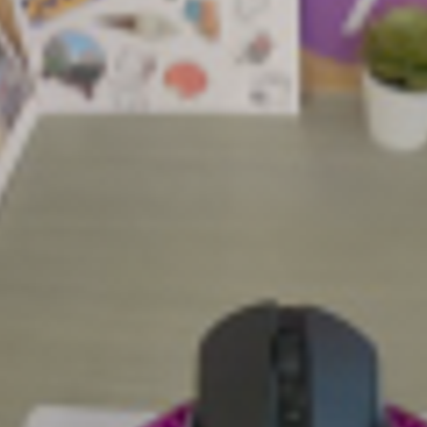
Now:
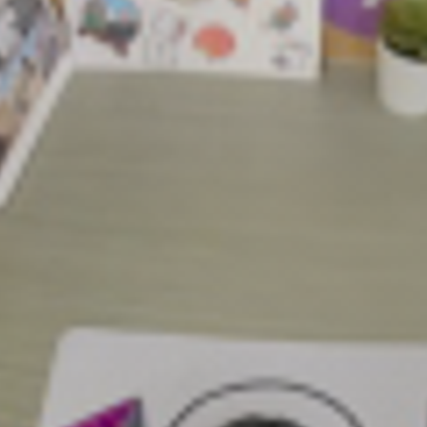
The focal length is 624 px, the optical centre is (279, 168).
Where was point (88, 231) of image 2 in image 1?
[56, 296]
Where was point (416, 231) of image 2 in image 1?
[412, 282]
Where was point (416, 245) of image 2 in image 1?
[413, 298]
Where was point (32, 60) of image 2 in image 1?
out of view
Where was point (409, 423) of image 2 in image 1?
out of view
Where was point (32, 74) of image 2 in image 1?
out of view
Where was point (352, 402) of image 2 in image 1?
out of view
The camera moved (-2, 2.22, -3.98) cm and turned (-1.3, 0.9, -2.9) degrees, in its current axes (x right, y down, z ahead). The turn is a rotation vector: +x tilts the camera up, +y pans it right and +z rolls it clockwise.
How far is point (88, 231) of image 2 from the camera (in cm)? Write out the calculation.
Match in image 1: (56, 296)
Lens distortion: too large to triangulate
Depth by eye ≈ 40.4 cm
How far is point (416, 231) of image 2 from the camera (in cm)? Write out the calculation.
Match in image 1: (412, 282)
Lens distortion: too large to triangulate
Depth by eye ≈ 40.5 cm
